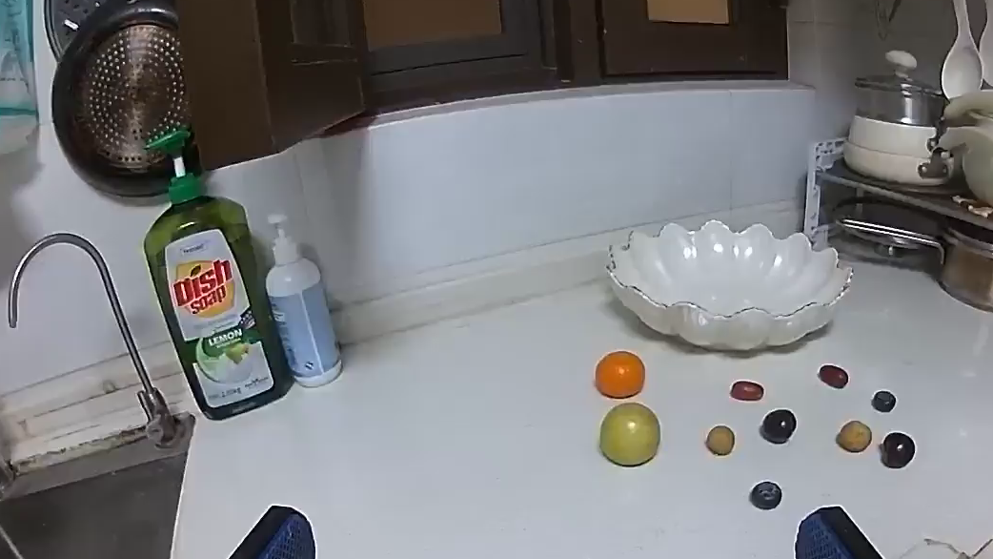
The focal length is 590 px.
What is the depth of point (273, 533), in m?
0.09
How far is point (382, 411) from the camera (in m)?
0.55
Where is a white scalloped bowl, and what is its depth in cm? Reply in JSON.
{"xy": [712, 287], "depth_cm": 72.1}
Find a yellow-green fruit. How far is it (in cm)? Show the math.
Pixel: (633, 434)
Opposite edges: (629, 403), (629, 465)
Span in the image = 465 − 403 = 62 px
True span ≈ 4.9 cm
Distance from the camera = focal length × true span ÷ span in the image = 590 × 4.9 ÷ 62 = 46.6 cm
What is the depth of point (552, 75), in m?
0.78
